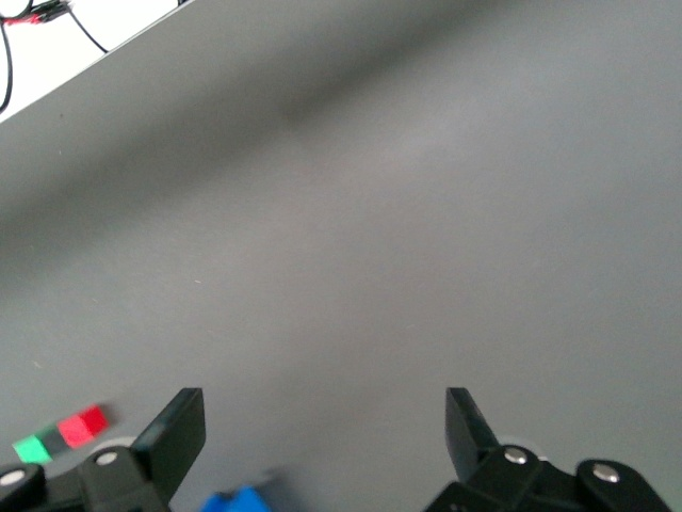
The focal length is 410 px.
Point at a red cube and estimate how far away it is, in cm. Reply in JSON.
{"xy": [81, 427], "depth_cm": 56.4}
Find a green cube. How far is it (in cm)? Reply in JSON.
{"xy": [29, 448], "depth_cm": 57.8}
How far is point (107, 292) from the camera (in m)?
0.56
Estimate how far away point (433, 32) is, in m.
0.52
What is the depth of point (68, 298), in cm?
56.0
